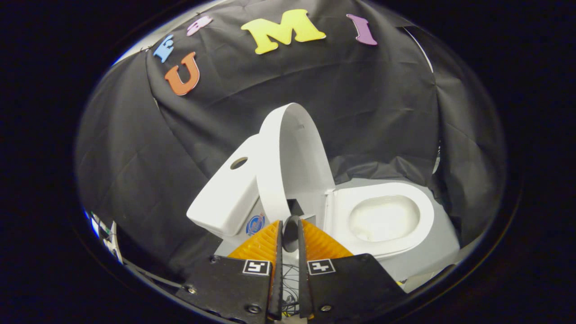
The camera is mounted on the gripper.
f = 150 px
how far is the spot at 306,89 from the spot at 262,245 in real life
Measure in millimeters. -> 870 mm
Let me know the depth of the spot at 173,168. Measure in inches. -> 31.0 in
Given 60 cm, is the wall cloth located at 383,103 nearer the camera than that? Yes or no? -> no
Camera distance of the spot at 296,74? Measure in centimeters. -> 66.9 cm
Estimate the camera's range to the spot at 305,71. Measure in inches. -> 25.7 in
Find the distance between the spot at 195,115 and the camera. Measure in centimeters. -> 77.5 cm
